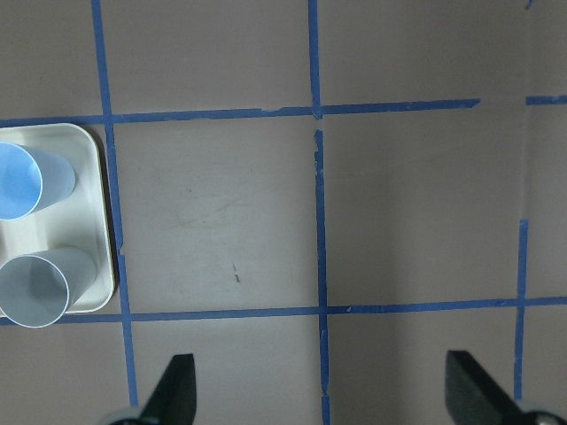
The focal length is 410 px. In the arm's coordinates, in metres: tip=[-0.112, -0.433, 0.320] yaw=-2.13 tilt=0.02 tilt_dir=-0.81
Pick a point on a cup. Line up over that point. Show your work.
Cup: pixel (42, 283)
Where the gripper would land: (297, 235)
Offset right in the image ≈ -0.293 m
Offset up in the image ≈ -0.046 m
Image right, in the arm's axes = (cos(yaw), sin(yaw)) = (cos(-2.13), sin(-2.13)) = (-0.531, -0.848)
Image up, in the arm's axes = (-sin(yaw), cos(yaw)) = (0.848, -0.531)
Move = offset right × image right + offset up × image up = -0.293 × (-0.531, -0.848) + (-0.046) × (0.848, -0.531) = (0.117, 0.273) m
New position = tip + move = (-0.112, -0.433) + (0.117, 0.273) = (0.005, -0.160) m
Distance to move = √(0.117² + 0.273²) = 0.297 m
Lined up before the move (within 0.02 m)? 0.297 ≥ 0.02, so no
